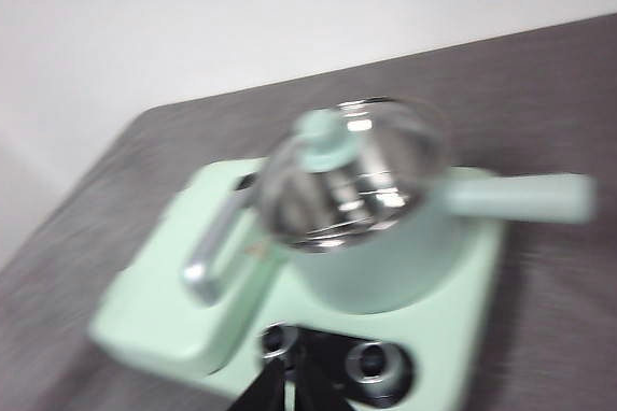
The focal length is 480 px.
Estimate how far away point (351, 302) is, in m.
0.374
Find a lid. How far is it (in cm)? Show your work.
Location: (356, 161)
Endpoints: (255, 197), (444, 149)
Span in the image = √((444 − 255)² + (197 − 149)²) = 195 px
True span ≈ 14.6 cm
Distance from the camera = focal length × true span ÷ span in the image = 480 × 14.6 ÷ 195 = 35.9 cm
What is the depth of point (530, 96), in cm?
53.8
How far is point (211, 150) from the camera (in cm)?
81.3
